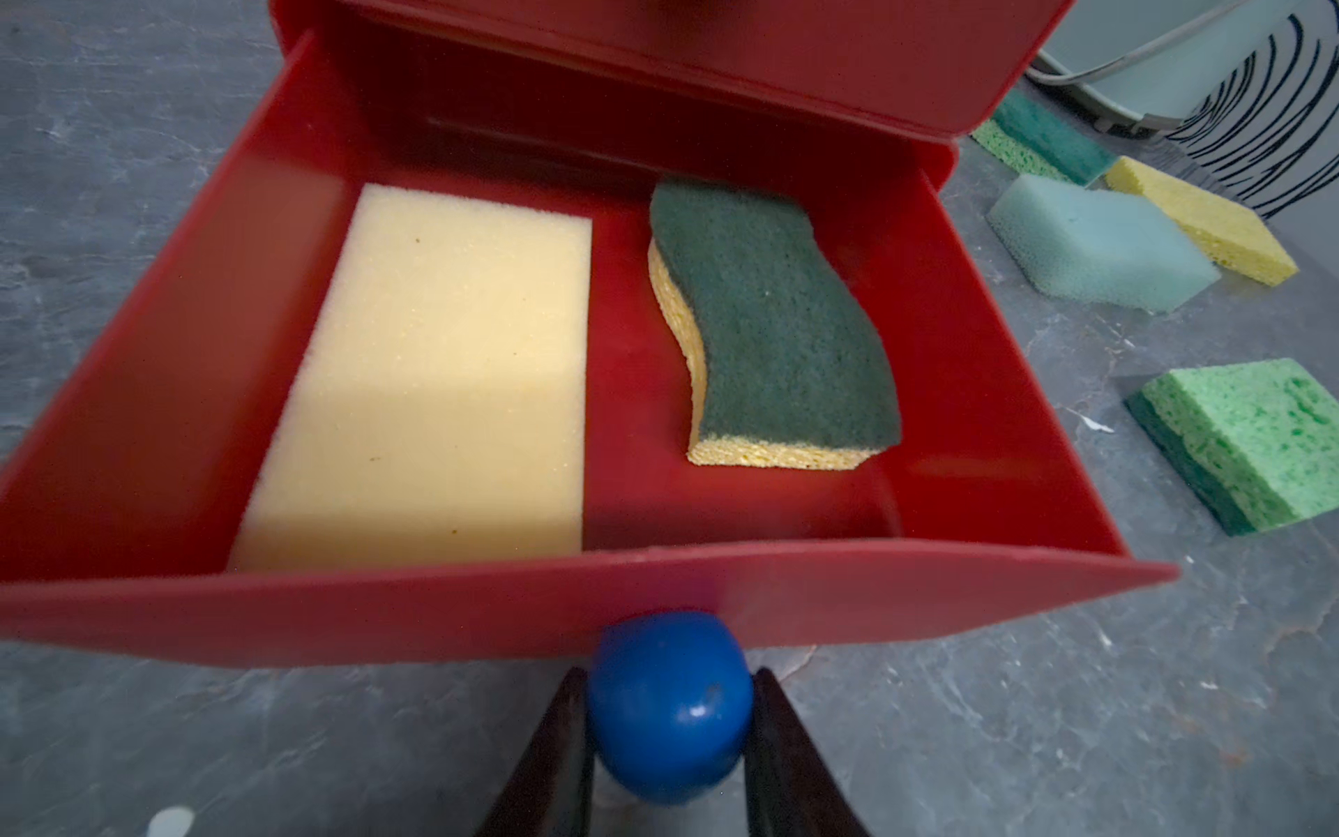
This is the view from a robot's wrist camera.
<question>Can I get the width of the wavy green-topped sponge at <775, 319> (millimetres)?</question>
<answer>70</answer>
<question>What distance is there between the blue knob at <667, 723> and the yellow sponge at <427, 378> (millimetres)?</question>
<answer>96</answer>
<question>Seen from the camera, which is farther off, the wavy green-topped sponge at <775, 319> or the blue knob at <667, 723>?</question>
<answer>wavy green-topped sponge</answer>
